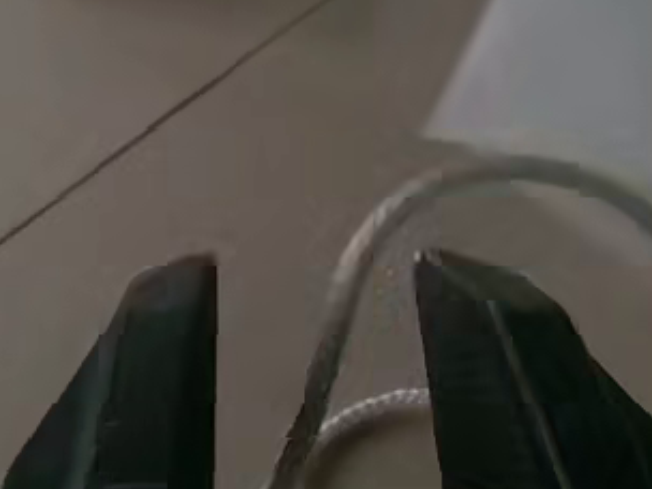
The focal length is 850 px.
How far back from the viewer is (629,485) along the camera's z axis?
0.207 ft

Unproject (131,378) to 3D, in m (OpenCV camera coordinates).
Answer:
(-0.016, 0.011, 0.069)

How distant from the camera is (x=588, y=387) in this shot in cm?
7.1

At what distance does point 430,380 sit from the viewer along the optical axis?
0.314 ft

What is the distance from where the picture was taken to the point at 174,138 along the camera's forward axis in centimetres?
18.7

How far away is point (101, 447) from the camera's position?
6.3cm

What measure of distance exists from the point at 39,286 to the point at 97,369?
0.357 ft

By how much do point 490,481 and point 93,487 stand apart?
0.113 feet

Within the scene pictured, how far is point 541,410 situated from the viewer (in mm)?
68

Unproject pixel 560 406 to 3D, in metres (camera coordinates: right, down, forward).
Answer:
(0.018, 0.013, 0.069)

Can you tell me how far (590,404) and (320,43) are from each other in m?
0.141

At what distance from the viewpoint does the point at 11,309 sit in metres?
0.170

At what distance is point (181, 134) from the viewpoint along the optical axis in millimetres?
187

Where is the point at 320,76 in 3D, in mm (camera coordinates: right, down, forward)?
(-1, -37, 189)

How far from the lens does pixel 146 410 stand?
0.066 metres
